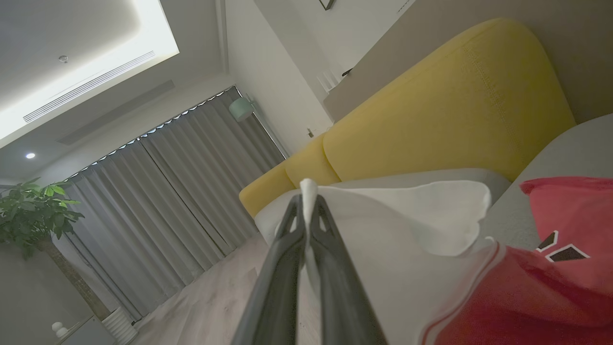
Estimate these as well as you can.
viewer distance to the yellow backrest at (431, 110) (meters)	0.72
the point at (170, 89) camera range (meters)	3.04
the point at (83, 292) vs the point at (116, 302) nearer	point at (83, 292)
camera-to-point at (68, 96) distance (meters)	2.21
Euclidean distance the point at (116, 302) to the yellow backrest at (431, 110) (meters)	3.89
